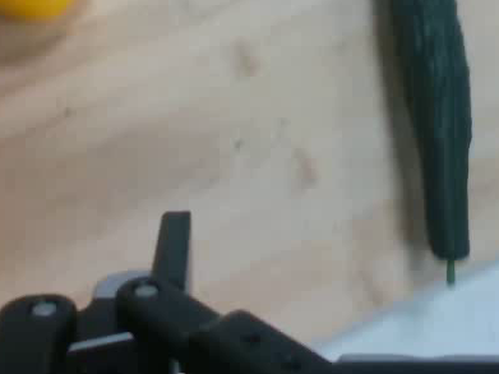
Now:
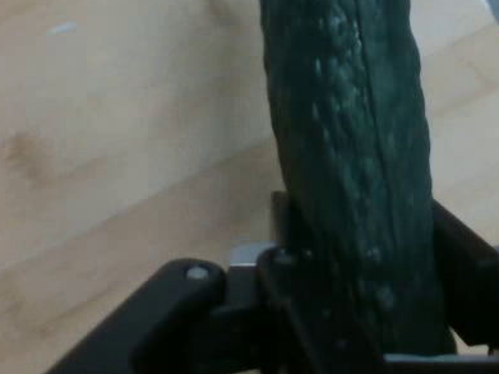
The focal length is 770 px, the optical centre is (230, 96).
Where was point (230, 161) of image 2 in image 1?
out of view
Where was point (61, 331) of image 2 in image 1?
[216, 15]
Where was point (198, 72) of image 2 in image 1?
out of view
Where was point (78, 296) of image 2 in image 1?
out of view
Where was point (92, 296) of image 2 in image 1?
out of view
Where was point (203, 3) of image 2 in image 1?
out of view
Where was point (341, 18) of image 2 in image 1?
out of view
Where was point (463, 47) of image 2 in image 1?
out of view
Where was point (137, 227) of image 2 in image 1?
out of view
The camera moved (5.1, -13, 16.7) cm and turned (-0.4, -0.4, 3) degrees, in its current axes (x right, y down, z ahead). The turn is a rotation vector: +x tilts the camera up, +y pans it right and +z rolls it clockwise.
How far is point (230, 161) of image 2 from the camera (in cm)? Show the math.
Match in image 1: out of view, so can't triangulate
Depth by eye ≈ 28.4 cm
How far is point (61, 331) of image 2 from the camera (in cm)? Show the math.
Match in image 1: (216, 15)
Lens distortion: small
With the camera's turn undone = (216, 15) rotated by (0.4, 0.4, -3) degrees = (217, 10)
Disparity in y = 10 − 331 = -321 px
Pixels from centre = 10 − 96 = -86 px
Depth = (focal length × move down − pixels from centre × move ahead) ÷ disparity = (770 × (-13) − (-86) × 16.7) ÷ (-321) = (-10010 − (-1436.2)) ÷ (-321) = -8573.8 ÷ (-321) = 26.7 cm
